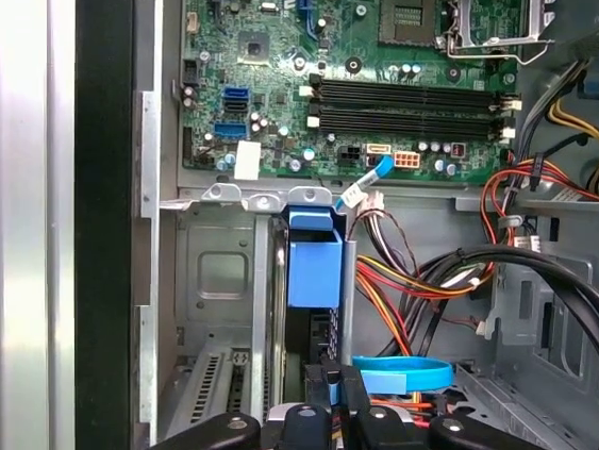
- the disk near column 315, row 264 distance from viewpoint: 0.167 m
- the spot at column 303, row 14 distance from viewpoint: 0.294 m
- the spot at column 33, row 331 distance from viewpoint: 0.143 m
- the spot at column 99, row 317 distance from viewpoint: 0.145 m
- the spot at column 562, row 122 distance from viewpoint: 0.279 m
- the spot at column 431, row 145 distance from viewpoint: 0.298 m
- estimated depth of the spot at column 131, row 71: 0.140 m
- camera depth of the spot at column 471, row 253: 0.271 m
